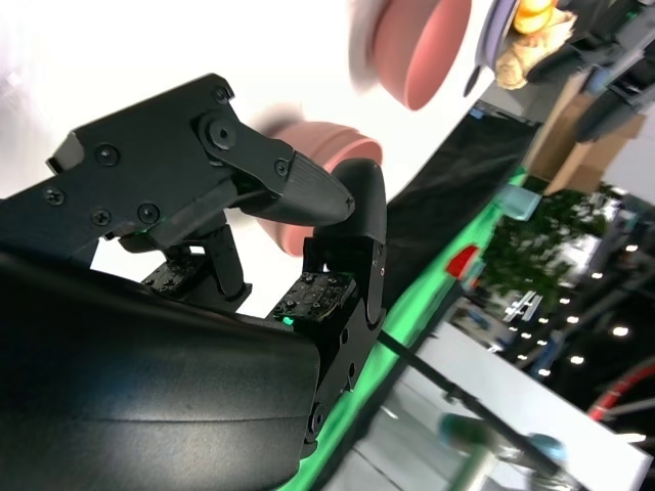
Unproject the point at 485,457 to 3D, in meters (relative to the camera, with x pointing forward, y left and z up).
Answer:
(1.149, -0.446, -0.602)

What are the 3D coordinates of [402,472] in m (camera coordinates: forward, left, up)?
(1.605, -0.290, -0.897)

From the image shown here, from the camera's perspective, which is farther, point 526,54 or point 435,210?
point 435,210

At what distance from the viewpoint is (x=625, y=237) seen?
12.899ft

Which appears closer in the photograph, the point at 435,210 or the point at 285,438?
the point at 285,438

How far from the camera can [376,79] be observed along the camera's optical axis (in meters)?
0.440

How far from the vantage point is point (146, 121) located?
7.4 centimetres

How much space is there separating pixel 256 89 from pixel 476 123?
32.49 inches

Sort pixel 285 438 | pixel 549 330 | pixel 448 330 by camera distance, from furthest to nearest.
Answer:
pixel 549 330 → pixel 448 330 → pixel 285 438

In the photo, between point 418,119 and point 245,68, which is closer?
point 245,68

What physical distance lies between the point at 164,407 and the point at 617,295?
5051mm

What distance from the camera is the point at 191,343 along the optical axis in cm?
6.5

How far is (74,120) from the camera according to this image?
0.196 metres

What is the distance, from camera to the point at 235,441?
7.3cm

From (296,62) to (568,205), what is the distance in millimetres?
3204

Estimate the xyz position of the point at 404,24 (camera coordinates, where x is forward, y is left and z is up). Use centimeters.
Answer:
(34.9, -6.5, 19.6)

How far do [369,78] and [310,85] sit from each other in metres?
0.108

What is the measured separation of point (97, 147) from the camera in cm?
6.8

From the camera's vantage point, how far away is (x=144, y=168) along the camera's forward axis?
7.3cm

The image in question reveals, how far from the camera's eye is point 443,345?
5.817ft

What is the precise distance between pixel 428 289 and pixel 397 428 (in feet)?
3.018

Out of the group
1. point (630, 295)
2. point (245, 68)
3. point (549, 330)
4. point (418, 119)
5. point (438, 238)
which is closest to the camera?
point (245, 68)

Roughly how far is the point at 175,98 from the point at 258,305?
427 mm
